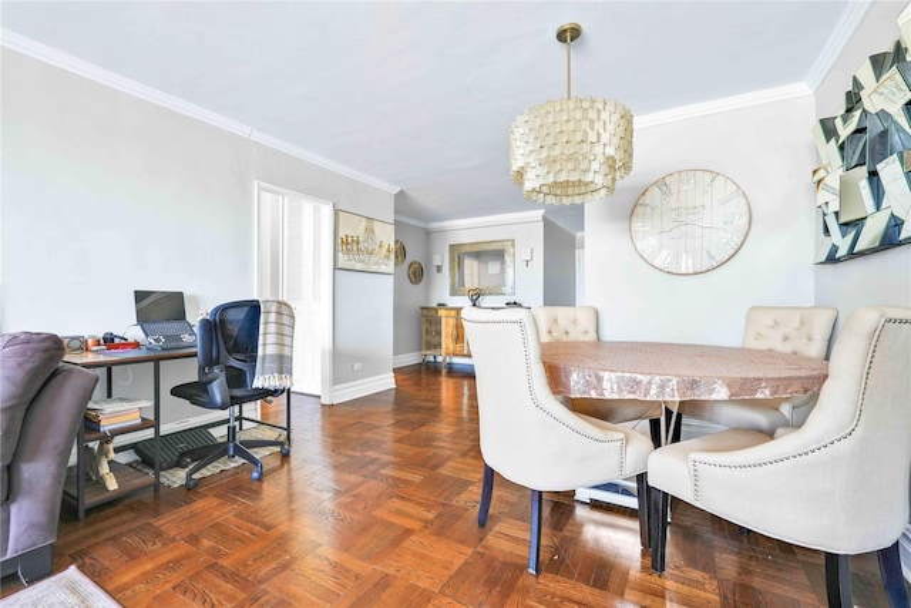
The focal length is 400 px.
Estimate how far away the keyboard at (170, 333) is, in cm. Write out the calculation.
Endpoints: (143, 336), (195, 334)
True size ~ 31.5 cm
Size in the image = sqrt((195 - 143)**2 + (336 - 334)**2) = 52 px
Distance from the camera = focal length * true size / size in the image = 400 * 31.5 / 52 = 242.3 cm
